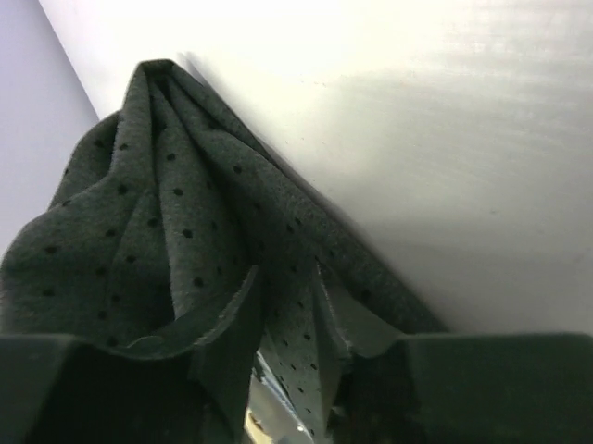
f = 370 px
Depth comparison between the point @ (157,212) and point (80,400): which is farther?

the point @ (157,212)

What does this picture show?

A close view from a gripper camera shows a crumpled dark grey cloth with small black dots beside a pale, shiny surface, with the dark gripper fingers at the bottom.

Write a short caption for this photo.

Dark spotted fabric near gripper fingers

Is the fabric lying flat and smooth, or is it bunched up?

It is bunched up, with loose folds and creases.

